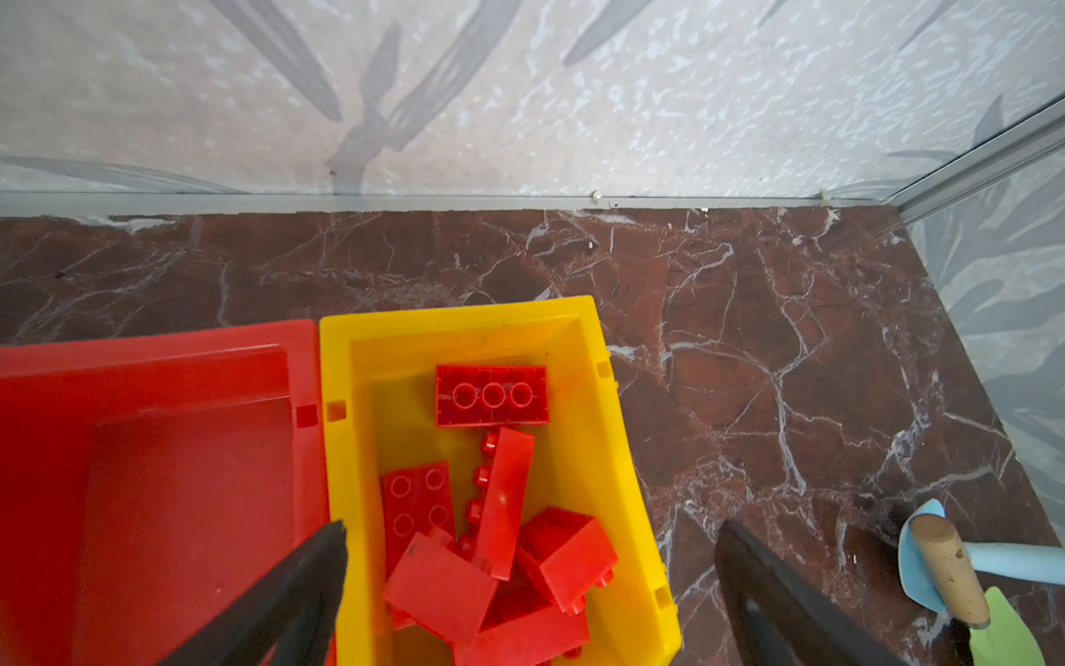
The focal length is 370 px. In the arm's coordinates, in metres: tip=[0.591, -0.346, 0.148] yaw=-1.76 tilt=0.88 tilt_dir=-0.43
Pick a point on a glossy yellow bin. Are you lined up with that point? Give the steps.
Glossy yellow bin: pixel (383, 350)
Going straight down, the gripper lands at: (474, 522)
Offset right in the picture ≈ -0.046 m
Offset up in the picture ≈ 0.066 m
Picture right, in the arm's axes = (cos(yaw), sin(yaw)) = (cos(-1.76), sin(-1.76)) = (-0.188, -0.982)
Picture up, in the arm's axes = (-sin(yaw), cos(yaw)) = (0.982, -0.188)
Move = offset right · picture right + offset up · picture up = -0.046 · (-0.188, -0.982) + 0.066 · (0.982, -0.188) = (0.073, 0.033) m
Target = tip + move = (0.591, -0.346) + (0.073, 0.033) = (0.664, -0.313) m
Distance to move = √(0.073² + 0.033²) = 0.080 m
Lined up (within 0.02 m)? 0.080 ≥ 0.02, so no
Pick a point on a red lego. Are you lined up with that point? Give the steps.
Red lego: pixel (482, 394)
Going straight down, the gripper lands at: (474, 522)
Offset right in the picture ≈ 0.003 m
Offset up in the picture ≈ 0.059 m
Picture right, in the arm's axes = (cos(yaw), sin(yaw)) = (cos(-1.76), sin(-1.76)) = (-0.188, -0.982)
Picture up, in the arm's axes = (-sin(yaw), cos(yaw)) = (0.982, -0.188)
Move = offset right · picture right + offset up · picture up = 0.003 · (-0.188, -0.982) + 0.059 · (0.982, -0.188) = (0.057, -0.014) m
Target = tip + move = (0.591, -0.346) + (0.057, -0.014) = (0.648, -0.360) m
Distance to move = √(0.057² + (-0.014)²) = 0.059 m
Lined up (within 0.02 m)? 0.059 ≥ 0.02, so no
